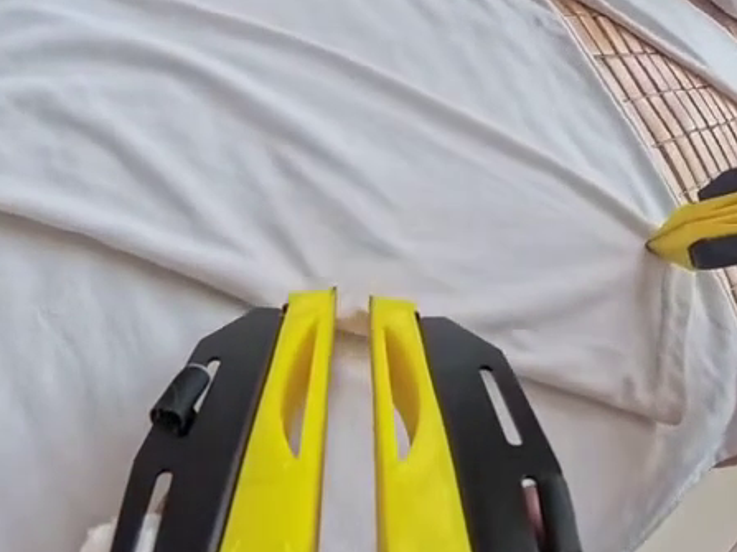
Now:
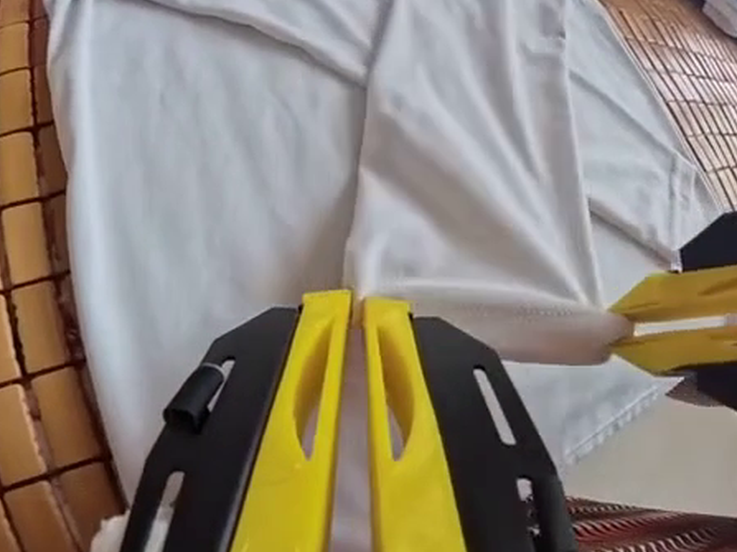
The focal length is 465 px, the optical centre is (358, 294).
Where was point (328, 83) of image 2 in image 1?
[130, 280]
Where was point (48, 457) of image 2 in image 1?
out of view
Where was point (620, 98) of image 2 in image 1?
[592, 165]
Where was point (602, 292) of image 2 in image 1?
hidden
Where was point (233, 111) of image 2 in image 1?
[12, 357]
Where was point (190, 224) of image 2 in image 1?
out of view
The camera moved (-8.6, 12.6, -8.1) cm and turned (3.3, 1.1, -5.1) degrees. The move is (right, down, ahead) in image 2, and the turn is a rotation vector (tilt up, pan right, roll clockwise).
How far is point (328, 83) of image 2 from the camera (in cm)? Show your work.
Match in image 1: (130, 280)
Lens distortion: too large to triangulate
Estimated depth ~ 27.1 cm
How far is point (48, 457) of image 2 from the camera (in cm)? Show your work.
Match in image 1: out of view, so can't triangulate
Estimated depth ~ 16.8 cm
